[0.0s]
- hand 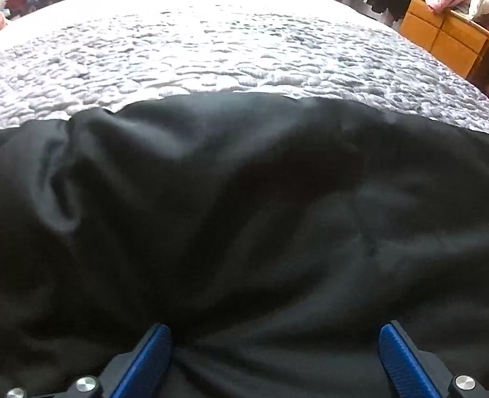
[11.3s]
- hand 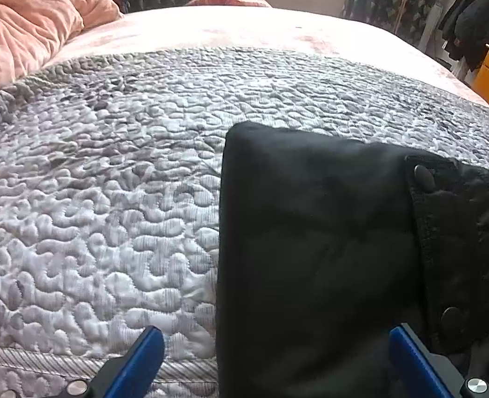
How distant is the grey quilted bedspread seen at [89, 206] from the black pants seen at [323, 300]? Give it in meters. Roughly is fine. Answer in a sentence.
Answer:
It comes to 0.20 m.
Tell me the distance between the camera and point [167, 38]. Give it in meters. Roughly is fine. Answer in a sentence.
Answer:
It's roughly 0.58 m from the lens.
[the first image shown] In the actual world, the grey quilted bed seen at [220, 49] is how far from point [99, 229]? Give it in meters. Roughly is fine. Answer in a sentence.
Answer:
They're about 0.25 m apart.
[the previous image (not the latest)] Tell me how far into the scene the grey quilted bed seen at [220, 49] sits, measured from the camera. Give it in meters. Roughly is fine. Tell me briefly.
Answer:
Close to 0.28 m.
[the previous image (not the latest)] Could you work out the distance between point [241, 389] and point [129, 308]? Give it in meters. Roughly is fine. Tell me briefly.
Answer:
Roughly 0.06 m in a straight line.
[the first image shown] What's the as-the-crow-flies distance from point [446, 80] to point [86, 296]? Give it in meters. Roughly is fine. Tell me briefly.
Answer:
About 0.57 m.
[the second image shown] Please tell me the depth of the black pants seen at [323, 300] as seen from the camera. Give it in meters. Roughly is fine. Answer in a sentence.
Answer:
It's roughly 0.16 m from the lens.
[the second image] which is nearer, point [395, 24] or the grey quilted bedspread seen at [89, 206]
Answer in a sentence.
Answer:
The grey quilted bedspread seen at [89, 206] sits closer.
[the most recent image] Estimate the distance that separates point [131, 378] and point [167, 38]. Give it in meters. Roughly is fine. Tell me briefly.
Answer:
roughly 0.67 m
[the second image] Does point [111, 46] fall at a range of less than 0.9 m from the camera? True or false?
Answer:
True
